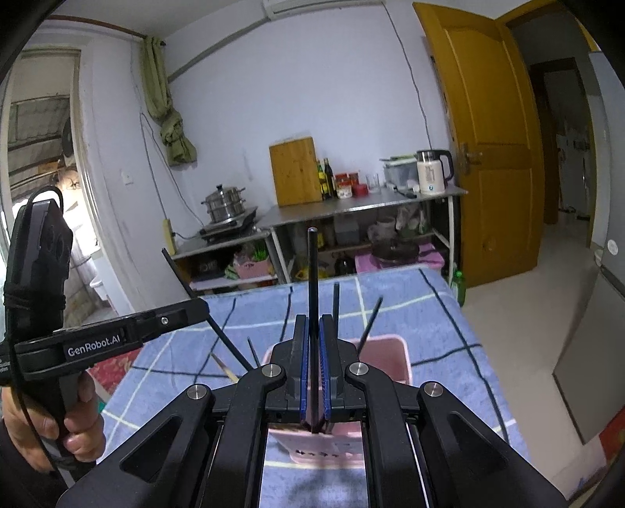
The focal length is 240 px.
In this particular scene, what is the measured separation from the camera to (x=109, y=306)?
8.102 feet

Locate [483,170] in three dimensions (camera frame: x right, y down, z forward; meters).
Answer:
(1.026, -0.546, 1.078)

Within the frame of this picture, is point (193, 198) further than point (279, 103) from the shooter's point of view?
Yes

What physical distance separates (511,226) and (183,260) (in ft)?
7.401

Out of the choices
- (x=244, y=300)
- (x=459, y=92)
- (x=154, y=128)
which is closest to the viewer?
(x=244, y=300)

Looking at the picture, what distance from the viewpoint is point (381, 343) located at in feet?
0.759

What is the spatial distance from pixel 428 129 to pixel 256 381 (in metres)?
1.782

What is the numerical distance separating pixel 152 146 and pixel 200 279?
100.7cm

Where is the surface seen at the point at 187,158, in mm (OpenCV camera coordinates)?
(-914, -778, 1502)

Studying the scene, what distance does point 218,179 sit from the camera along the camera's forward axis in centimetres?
162.2

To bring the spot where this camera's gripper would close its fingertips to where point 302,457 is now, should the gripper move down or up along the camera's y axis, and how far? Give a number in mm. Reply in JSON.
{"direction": "down", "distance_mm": 204}

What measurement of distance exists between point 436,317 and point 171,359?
573mm

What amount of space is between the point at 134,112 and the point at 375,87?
161.1 cm

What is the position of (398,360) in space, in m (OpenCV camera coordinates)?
(0.092, 0.103, 0.227)

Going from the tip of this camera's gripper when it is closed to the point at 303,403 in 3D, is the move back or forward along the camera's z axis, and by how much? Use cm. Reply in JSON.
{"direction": "back", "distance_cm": 6.3}

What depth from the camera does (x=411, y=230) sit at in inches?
58.49

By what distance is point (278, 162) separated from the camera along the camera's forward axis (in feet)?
4.982

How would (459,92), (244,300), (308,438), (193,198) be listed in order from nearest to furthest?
(308,438), (244,300), (459,92), (193,198)

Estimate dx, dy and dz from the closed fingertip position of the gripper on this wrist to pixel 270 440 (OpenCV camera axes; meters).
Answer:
(-0.057, 0.211, 0.138)

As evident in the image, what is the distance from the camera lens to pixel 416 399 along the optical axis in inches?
2.48

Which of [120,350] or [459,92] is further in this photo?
[459,92]

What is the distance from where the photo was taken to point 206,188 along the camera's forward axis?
1.655 m

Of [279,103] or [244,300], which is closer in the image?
[244,300]

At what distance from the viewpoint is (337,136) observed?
4.690 ft

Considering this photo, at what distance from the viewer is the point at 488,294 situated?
4.229 feet

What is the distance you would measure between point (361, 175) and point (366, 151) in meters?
0.175

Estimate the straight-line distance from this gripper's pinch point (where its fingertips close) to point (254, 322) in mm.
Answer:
440
